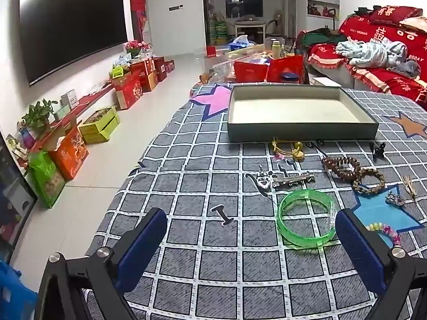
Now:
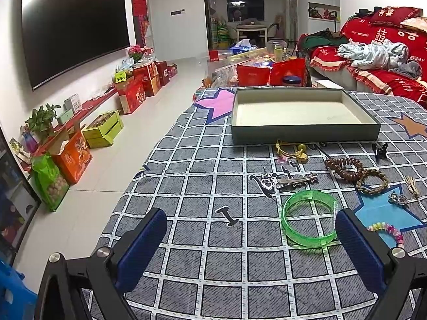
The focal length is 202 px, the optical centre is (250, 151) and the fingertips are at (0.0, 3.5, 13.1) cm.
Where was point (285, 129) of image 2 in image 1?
[282, 127]
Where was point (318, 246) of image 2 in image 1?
[314, 246]
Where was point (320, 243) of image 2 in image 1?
[316, 243]
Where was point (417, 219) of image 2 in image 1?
[413, 220]
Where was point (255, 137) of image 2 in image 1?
[252, 134]
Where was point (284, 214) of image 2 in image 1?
[280, 214]
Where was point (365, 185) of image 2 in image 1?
[362, 185]
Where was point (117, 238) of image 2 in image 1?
[114, 237]
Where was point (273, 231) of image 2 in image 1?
[268, 230]
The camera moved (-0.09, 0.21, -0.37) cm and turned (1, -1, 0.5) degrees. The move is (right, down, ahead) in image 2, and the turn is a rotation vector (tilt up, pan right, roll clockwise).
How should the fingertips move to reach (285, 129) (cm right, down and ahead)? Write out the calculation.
Match in image 1: (282, 127)
Lens distortion: small
Corrected for the turn = (282, 127) rotated by (-1, 1, -0.5) degrees = (285, 130)
Parallax in y = 130 - 129 = 1 px, too small to triangulate
Depth by eye ≈ 33.4 cm
Right of the camera = (x - centre x) × depth / focal length = (285 - 250) × 33.4 / 202 = 5.8 cm
Down from the camera = (y - centre y) × depth / focal length = (129 - 151) × 33.4 / 202 = -3.6 cm
Offset = (right, down, depth) - fingertips = (5.8, -3.6, 33.4) - (0.0, 3.5, 13.1) = (5.8, -7.1, 20.3) cm
Is that point where the fingertips would close? no
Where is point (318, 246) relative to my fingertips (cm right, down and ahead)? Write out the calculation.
Match in image 1: (314, 246)
Lens distortion: too large to triangulate
Depth by eye ≈ 18.8 cm
Right of the camera ≈ 7.2 cm
Down from the camera ≈ 10.0 cm
Offset = (right, down, depth) - fingertips = (7.2, 10.0, 18.8) - (0.0, 3.5, 13.1) = (7.2, 6.5, 5.7) cm
Is that point where the fingertips would close? no
